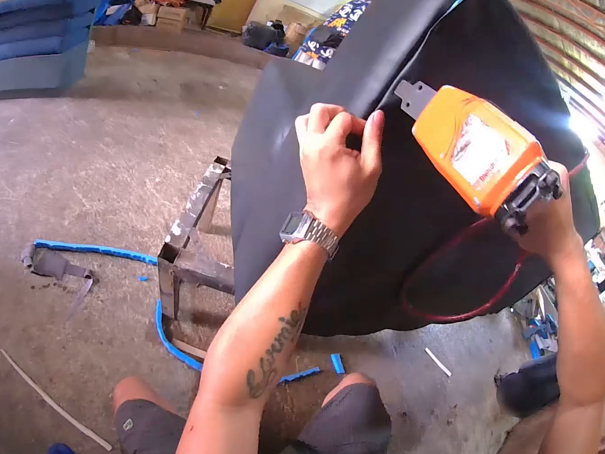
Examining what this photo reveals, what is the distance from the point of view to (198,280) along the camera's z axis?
24.75 inches

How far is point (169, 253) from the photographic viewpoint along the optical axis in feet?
2.013

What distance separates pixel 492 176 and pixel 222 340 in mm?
251

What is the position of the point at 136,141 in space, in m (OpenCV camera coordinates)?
(-0.993, -0.504, 1.356)

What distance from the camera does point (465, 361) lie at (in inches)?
48.33

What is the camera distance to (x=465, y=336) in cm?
138.1

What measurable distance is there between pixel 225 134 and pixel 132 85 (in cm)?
133.7

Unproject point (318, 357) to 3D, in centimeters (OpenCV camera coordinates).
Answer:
(5.1, 49.1, 96.0)

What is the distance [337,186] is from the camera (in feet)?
0.805

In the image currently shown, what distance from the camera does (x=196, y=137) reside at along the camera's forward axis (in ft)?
5.371

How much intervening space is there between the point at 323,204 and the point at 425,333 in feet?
4.372

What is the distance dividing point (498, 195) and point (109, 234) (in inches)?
47.27

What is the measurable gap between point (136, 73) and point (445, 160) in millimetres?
3201

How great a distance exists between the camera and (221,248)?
3.741 feet

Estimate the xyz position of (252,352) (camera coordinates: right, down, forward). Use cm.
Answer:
(-4.8, 11.3, 23.1)

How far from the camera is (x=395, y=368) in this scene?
103.7cm

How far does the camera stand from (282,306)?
0.804 feet
